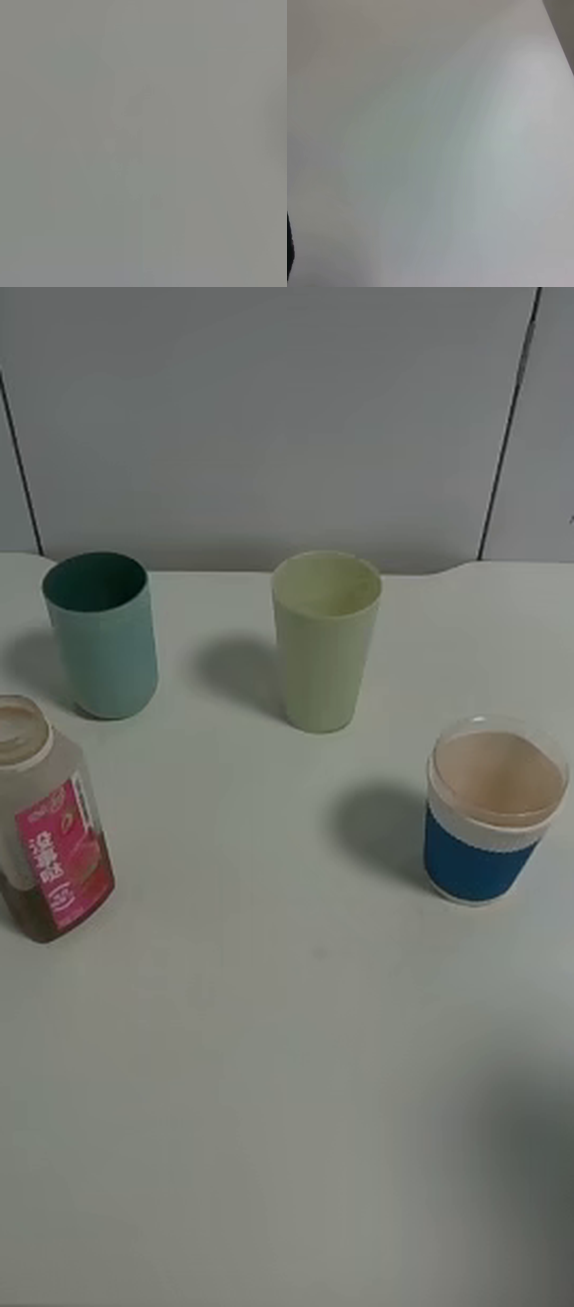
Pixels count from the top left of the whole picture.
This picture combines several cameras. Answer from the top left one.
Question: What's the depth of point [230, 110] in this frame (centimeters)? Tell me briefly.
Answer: 36.6 centimeters, roughly.

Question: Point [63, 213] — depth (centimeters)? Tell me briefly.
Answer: Looks like 33.5 centimeters.

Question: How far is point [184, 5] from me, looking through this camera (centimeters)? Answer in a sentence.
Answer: It's 39.6 centimeters away.

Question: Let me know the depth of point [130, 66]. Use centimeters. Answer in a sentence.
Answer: The camera is 37.6 centimeters from point [130, 66].

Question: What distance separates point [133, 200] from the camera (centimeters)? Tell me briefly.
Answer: 33.9 centimeters from the camera.

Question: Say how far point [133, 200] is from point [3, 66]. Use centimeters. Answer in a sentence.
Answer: I'd say 8.4 centimeters.

